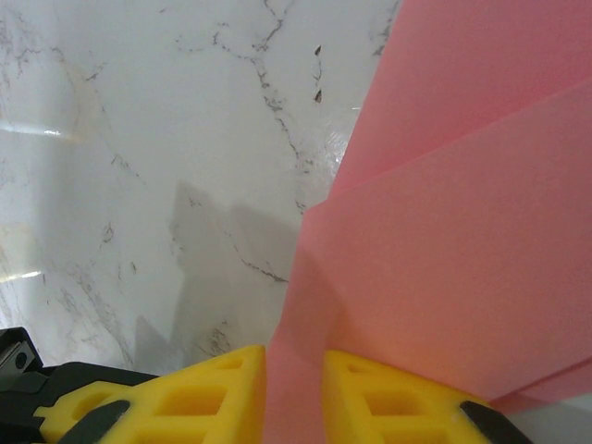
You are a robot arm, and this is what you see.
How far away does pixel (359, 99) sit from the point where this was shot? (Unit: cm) 7.9 centimetres.
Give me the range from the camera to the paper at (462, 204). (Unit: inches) Approximately 2.5 inches.
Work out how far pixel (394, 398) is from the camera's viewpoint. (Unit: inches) That's 2.8 inches.
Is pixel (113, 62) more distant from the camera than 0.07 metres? yes
